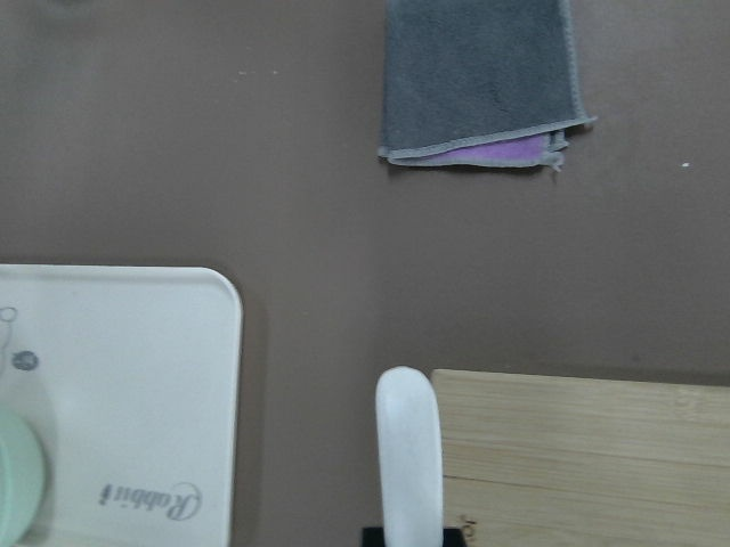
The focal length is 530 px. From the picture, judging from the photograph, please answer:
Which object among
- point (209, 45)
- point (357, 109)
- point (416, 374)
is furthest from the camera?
point (209, 45)

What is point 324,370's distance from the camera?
0.369 meters

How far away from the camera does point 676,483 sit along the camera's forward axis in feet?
0.948

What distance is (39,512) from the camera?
1.369 feet

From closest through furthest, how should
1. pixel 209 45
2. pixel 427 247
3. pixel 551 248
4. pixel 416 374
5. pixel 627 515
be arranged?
1. pixel 416 374
2. pixel 627 515
3. pixel 551 248
4. pixel 427 247
5. pixel 209 45

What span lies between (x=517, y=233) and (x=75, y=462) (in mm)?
377

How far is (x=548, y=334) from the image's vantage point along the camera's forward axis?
33.3 centimetres

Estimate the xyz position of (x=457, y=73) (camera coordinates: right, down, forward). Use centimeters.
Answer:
(6.2, -13.5, 35.8)

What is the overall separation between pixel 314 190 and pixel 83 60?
0.832 ft

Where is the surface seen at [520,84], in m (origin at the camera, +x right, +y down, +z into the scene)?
(0.101, -0.123, 0.346)

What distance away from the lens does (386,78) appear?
1.223 feet

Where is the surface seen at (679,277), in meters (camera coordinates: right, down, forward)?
(0.188, 0.003, 0.316)

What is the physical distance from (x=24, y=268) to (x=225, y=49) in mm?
250

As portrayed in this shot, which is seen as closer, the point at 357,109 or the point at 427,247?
the point at 427,247

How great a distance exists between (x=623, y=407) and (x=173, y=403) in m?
0.307

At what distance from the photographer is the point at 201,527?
378mm

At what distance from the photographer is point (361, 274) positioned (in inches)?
14.58

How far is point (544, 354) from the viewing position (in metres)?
0.332

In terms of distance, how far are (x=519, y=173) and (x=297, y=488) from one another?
0.262 m

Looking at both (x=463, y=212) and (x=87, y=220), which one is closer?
(x=463, y=212)

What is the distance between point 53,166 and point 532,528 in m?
0.463

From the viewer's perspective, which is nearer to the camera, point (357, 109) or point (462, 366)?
point (462, 366)

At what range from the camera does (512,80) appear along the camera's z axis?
13.69 inches
